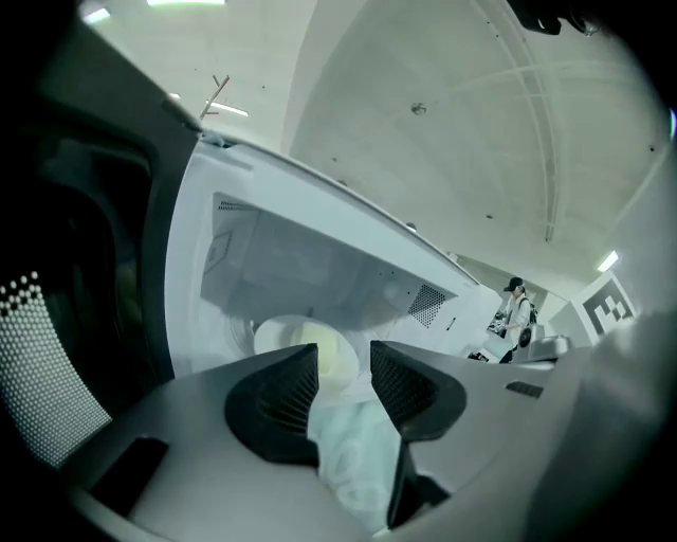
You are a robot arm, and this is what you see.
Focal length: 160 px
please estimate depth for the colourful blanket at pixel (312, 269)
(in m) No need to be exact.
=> colourful blanket not visible
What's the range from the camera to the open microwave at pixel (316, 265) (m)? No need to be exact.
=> 0.40
